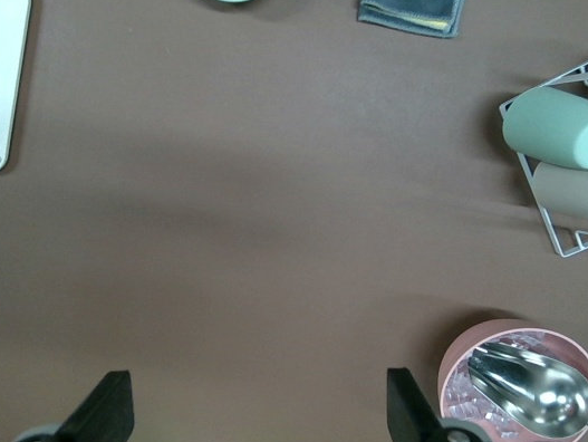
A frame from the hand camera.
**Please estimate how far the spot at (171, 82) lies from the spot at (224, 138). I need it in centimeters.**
9.9 cm

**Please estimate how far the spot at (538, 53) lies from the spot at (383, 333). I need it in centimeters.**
41.9 cm

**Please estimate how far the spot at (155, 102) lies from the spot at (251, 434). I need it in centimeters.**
51.0 cm

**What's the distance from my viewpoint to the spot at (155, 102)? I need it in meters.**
Roughly 0.560 m.

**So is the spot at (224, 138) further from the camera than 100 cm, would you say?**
nope

